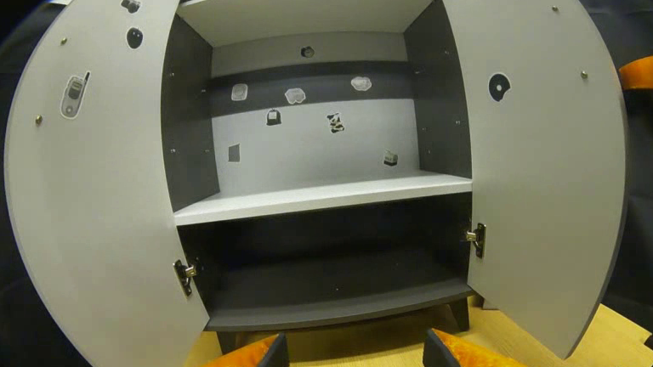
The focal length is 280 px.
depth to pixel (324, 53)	59 centimeters.
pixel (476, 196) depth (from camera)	36 centimeters.
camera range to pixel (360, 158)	63 centimeters.
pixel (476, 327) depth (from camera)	41 centimeters.
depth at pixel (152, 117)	31 centimeters.
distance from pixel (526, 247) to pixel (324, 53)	61 centimeters.
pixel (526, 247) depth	25 centimeters.
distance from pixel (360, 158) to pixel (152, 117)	45 centimeters.
